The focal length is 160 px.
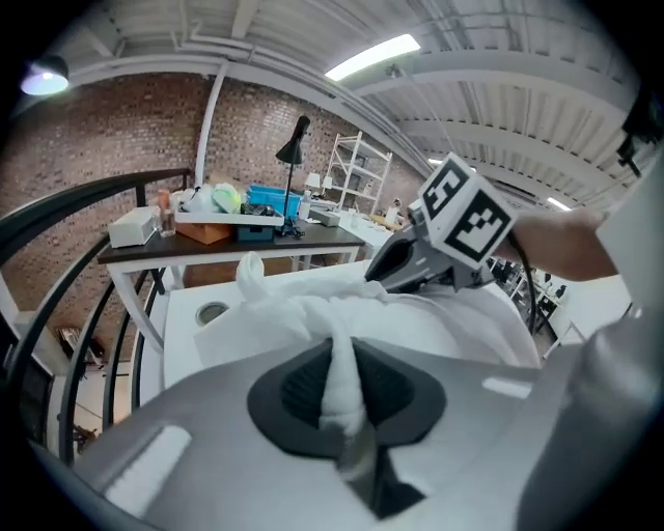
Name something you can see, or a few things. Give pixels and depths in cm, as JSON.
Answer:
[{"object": "black lamp", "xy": [296, 145], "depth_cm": 57.0}]

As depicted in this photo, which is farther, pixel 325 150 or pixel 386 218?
pixel 325 150

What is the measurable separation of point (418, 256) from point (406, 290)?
0.045m

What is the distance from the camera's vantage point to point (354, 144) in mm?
2376

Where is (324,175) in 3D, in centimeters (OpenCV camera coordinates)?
(-23.0, -167.9, 279.6)

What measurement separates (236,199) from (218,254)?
204 millimetres

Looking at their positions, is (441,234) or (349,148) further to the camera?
(349,148)

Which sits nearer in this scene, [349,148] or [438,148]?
[349,148]

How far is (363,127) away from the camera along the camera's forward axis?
264.0 centimetres

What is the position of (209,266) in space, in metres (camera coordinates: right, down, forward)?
(-1.394, 0.036, 1.451)

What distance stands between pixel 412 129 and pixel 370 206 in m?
2.100

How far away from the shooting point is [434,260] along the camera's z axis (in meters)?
0.145

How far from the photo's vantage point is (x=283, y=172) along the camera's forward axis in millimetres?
2357

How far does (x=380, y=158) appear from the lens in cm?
277.2

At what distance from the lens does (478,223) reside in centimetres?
9.7

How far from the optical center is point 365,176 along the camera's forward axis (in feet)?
10.780

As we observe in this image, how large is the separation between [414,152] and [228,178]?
174.09 inches

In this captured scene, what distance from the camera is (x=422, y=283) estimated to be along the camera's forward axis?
6.72 inches
